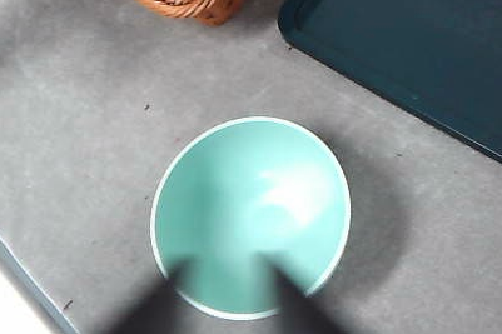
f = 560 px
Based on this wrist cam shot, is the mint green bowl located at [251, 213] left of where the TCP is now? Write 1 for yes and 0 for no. 0
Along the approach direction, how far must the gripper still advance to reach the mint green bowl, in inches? 9.0 inches.
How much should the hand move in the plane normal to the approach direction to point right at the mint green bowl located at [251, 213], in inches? Right: 0.7 inches; down: 4.4 inches.
